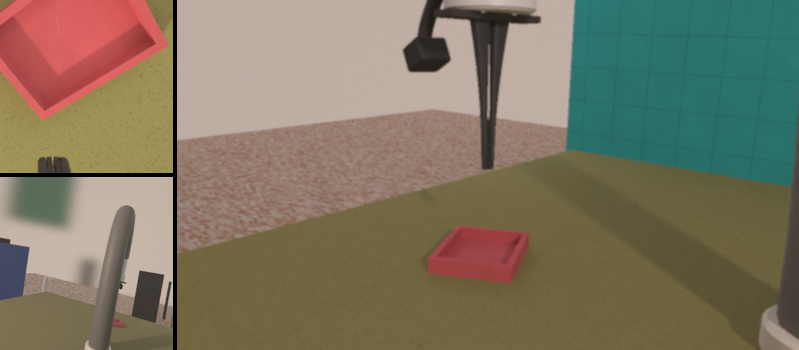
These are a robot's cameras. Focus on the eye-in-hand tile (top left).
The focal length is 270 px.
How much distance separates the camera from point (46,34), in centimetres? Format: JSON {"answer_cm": 17.3}
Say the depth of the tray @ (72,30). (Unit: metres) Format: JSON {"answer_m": 0.175}
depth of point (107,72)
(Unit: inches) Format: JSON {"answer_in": 7.1}
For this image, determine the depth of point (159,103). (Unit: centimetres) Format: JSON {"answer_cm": 21.5}
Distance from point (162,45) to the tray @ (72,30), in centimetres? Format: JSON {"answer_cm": 5.4}
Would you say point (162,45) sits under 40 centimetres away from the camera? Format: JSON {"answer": true}
